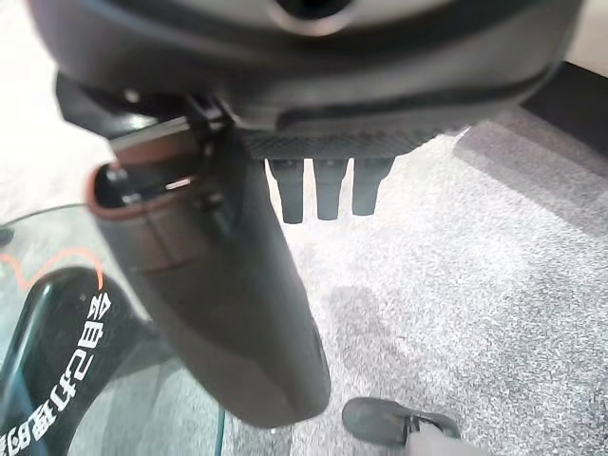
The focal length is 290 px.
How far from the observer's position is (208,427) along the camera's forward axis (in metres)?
0.548

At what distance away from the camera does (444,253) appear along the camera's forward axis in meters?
0.565

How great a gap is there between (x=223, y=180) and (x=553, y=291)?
0.641m

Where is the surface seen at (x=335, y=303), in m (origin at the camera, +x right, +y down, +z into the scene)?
(0.067, 0.134, 0.582)

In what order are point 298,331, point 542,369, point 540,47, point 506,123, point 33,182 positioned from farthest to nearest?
1. point 33,182
2. point 506,123
3. point 542,369
4. point 298,331
5. point 540,47

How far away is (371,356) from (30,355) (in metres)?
0.495

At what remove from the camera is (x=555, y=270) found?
50.8cm

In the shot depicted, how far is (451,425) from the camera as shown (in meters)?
0.463

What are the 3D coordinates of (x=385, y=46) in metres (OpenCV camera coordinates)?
(0.013, -0.031, 0.046)

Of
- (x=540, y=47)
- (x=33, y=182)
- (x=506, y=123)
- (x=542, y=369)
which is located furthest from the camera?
(x=33, y=182)

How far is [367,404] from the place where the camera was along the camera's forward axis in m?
0.501

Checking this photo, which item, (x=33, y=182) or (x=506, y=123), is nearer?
(x=506, y=123)

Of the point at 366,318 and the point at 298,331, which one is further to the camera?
the point at 366,318

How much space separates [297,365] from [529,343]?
57.4 centimetres

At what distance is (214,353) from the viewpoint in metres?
0.067

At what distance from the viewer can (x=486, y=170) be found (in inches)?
23.91

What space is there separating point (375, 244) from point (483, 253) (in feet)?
0.655

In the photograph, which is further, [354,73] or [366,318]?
[366,318]

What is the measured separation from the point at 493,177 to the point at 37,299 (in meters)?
0.796

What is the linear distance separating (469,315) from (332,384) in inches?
10.94

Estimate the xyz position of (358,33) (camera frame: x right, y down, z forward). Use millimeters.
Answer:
(9, -32, 45)

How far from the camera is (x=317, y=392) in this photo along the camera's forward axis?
0.283 feet

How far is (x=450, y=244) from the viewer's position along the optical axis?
0.568 meters
